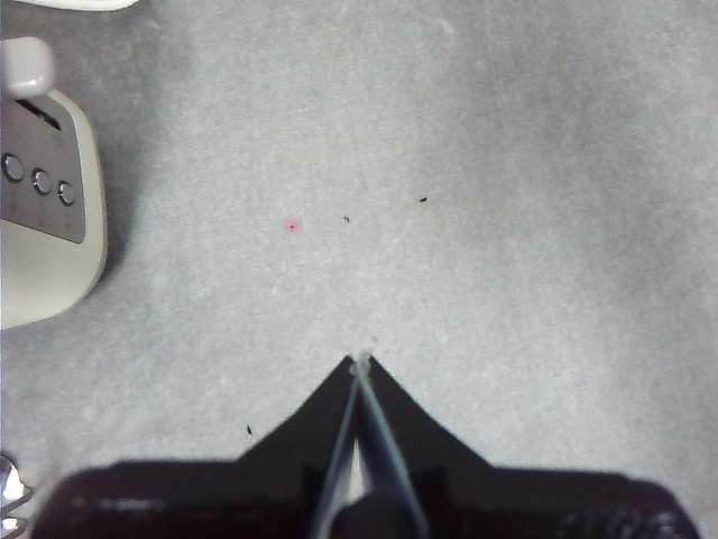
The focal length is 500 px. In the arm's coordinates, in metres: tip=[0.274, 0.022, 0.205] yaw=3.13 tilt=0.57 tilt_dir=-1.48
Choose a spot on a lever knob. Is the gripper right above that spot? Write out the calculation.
Lever knob: pixel (28, 66)
Spot straight below the gripper: (383, 367)
Gap right in the picture ≈ -0.157 m
Gap up in the picture ≈ 0.130 m
Picture right, in the arm's axes = (cos(yaw), sin(yaw)) = (cos(3.13), sin(3.13)) = (-1.000, 0.012)
Picture up, in the arm's axes = (-sin(yaw), cos(yaw)) = (-0.012, -1.000)
Move = gap right × picture right + gap up × picture up = -0.157 × (-1.000, 0.012) + 0.130 × (-0.012, -1.000) = (0.155, -0.132) m
Target = tip + move = (0.274, 0.022) + (0.155, -0.132) = (0.429, -0.110) m
Length of the move = √(0.155² + (-0.132)²) = 0.204 m
Lined up (within 0.02 m)? 0.204 ≥ 0.02, so no
